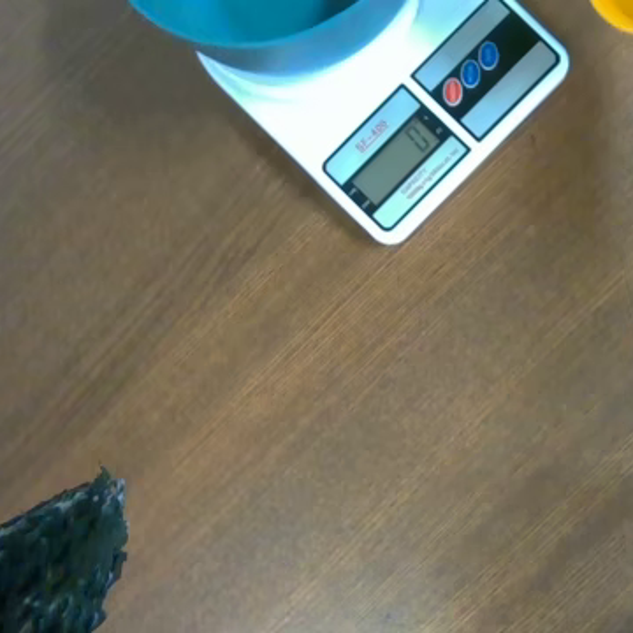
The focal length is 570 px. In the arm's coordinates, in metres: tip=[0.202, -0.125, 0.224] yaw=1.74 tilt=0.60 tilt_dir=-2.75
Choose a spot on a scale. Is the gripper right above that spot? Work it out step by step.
Scale: pixel (391, 122)
Spot straight below the gripper: (457, 427)
Offset right in the image ~ -0.036 m
Offset up in the image ~ 0.175 m
Image right, in the arm's axes = (cos(yaw), sin(yaw)) = (cos(1.74), sin(1.74)) = (-0.168, 0.986)
Image up, in the arm's axes = (-sin(yaw), cos(yaw)) = (-0.986, -0.168)
Move = offset right * image right + offset up * image up = -0.036 * (-0.168, 0.986) + 0.175 * (-0.986, -0.168) = (-0.167, -0.065) m
New position = tip + move = (0.202, -0.125) + (-0.167, -0.065) = (0.035, -0.190) m
Distance to move = sqrt((-0.167)**2 + (-0.065)**2) = 0.179 m
Lined up (within 0.02 m)? 0.179 >= 0.02, so no
